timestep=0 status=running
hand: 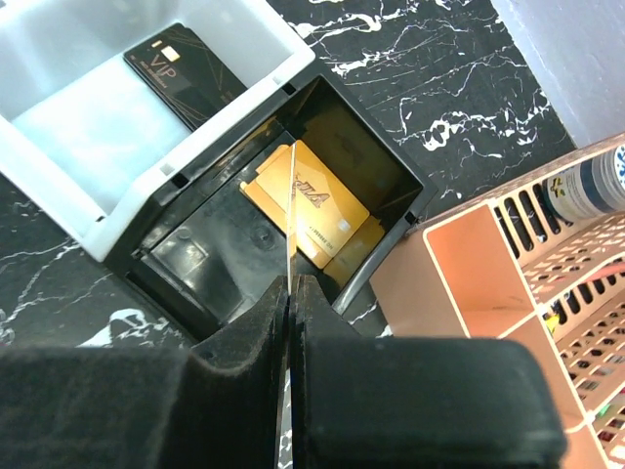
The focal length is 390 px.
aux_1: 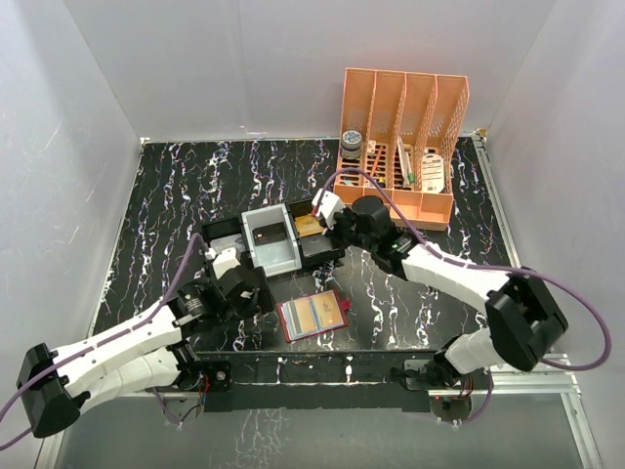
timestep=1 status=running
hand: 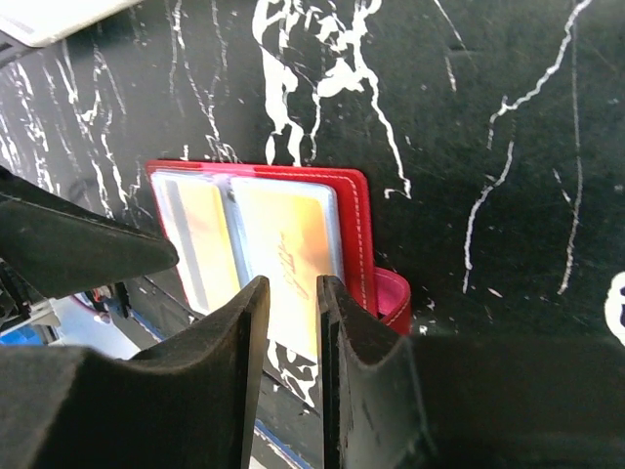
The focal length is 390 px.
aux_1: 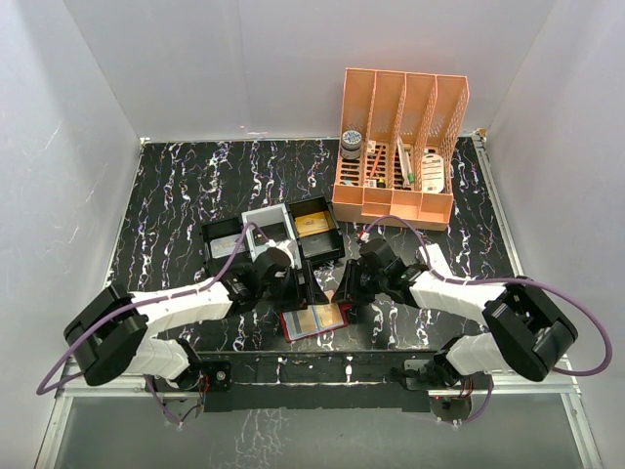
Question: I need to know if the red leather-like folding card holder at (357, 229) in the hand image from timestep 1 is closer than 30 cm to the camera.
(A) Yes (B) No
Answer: (A)

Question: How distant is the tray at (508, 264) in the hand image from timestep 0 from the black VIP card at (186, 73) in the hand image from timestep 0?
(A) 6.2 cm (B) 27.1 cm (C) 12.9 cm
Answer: (B)

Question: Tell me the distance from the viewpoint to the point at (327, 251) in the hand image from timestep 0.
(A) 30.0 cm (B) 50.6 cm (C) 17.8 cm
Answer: (A)

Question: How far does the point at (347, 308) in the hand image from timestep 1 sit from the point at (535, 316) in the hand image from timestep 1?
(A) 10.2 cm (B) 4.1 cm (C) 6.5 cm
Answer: (C)

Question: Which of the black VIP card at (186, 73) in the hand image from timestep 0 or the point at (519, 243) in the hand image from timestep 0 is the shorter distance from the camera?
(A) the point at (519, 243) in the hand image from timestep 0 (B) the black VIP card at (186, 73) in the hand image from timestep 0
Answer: (B)

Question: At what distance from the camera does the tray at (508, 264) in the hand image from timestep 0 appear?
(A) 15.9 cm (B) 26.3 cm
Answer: (B)

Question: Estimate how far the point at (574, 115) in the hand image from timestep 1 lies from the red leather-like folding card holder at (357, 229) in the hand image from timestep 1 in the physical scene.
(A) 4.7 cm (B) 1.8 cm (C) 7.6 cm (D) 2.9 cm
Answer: (C)

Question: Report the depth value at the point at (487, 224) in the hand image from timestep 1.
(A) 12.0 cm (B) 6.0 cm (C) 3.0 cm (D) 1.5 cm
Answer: (A)

